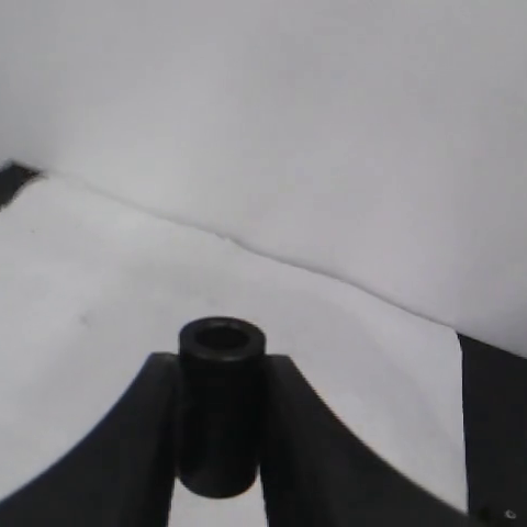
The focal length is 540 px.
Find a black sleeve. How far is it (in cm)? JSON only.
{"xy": [221, 440], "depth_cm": 10.6}
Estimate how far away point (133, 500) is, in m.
0.065
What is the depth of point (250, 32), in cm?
54.9
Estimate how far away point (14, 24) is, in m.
0.637
